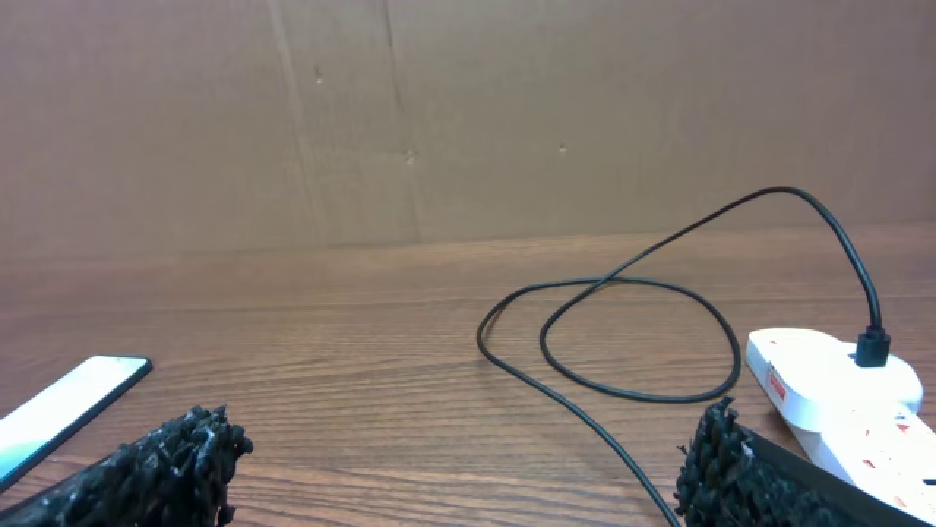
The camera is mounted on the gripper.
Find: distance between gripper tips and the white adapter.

The white adapter is 28.1 centimetres away.

